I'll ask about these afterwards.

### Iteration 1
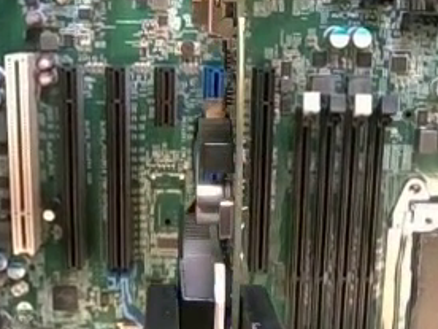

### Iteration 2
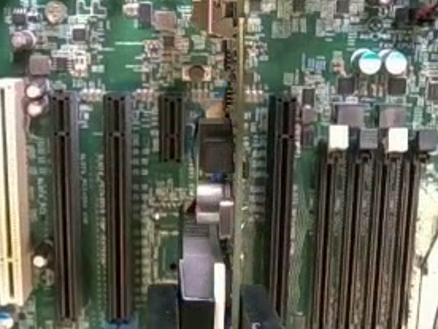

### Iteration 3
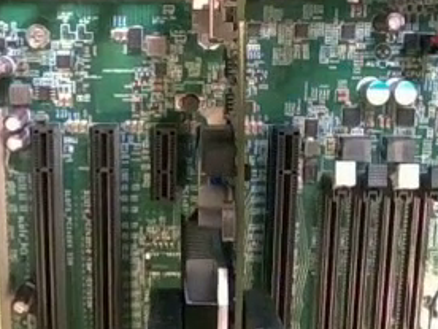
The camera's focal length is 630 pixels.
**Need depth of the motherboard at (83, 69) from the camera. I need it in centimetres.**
21.0 centimetres

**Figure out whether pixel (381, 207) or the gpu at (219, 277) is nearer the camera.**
the gpu at (219, 277)

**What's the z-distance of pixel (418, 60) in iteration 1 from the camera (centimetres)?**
26.8 centimetres

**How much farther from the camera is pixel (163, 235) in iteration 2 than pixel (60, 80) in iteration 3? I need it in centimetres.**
3.5 centimetres

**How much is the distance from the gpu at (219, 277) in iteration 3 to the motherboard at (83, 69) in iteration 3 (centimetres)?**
9.8 centimetres

